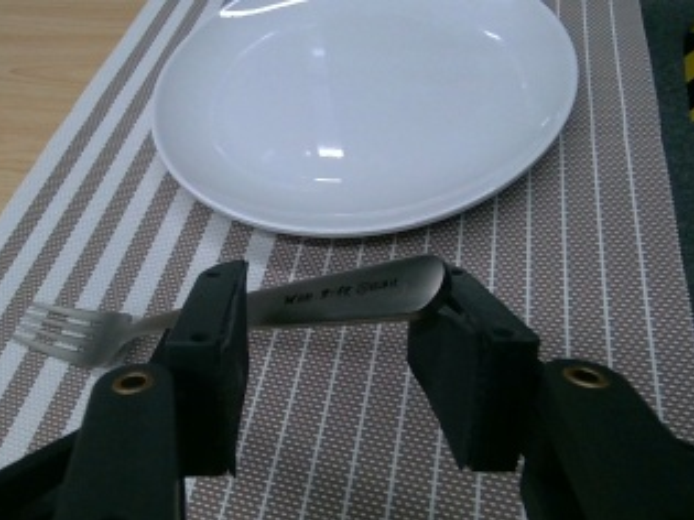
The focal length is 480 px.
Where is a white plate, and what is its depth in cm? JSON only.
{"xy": [358, 113], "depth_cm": 24.0}
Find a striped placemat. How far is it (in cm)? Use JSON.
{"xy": [104, 239], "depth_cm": 22.7}
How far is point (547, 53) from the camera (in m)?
0.22
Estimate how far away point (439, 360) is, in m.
0.09
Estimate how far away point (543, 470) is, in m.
0.07
